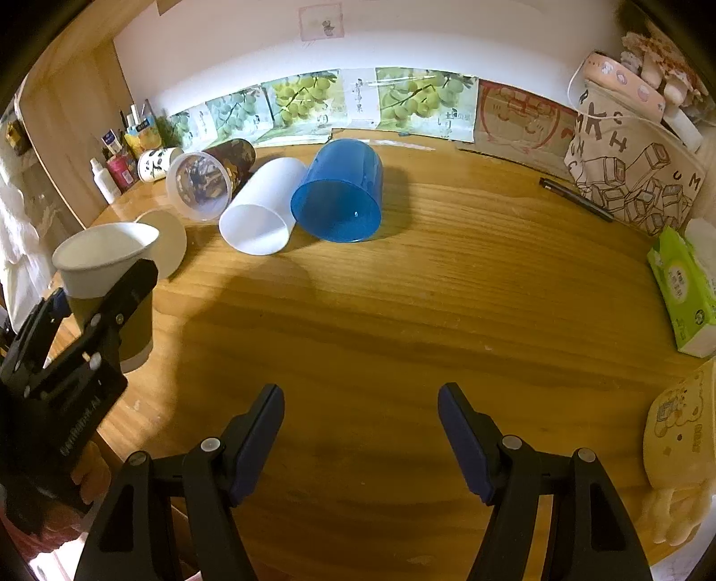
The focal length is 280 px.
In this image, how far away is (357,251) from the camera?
0.730ft

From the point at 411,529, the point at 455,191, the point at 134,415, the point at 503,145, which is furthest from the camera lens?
the point at 503,145

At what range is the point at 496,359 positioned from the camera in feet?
0.543

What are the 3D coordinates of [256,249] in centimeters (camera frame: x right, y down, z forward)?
(-9.3, -5.9, 22.6)

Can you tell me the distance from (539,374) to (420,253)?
13.0 centimetres

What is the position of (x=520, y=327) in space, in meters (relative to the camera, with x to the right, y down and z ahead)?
(0.113, 0.008, 0.175)

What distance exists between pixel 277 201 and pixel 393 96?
31.5 centimetres

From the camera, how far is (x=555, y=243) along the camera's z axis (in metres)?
0.214

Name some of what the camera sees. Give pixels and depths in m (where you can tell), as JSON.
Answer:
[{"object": "patterned bag", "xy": [636, 174]}, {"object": "white cup", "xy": [262, 215], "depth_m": 0.193}, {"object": "green tissue pack", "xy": [685, 291]}, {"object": "pen", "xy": [577, 199], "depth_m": 0.242}, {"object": "blue plastic cup", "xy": [340, 192]}, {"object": "clear cup", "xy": [202, 183]}]

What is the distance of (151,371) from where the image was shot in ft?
0.593

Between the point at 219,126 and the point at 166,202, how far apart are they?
9.90 inches

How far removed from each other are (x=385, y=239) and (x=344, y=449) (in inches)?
6.55

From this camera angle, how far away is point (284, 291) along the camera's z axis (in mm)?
208

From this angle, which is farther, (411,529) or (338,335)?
(338,335)

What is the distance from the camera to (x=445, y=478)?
132mm

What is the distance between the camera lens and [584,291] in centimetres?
18.5

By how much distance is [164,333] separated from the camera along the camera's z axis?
0.652ft

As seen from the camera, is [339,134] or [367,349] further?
[339,134]
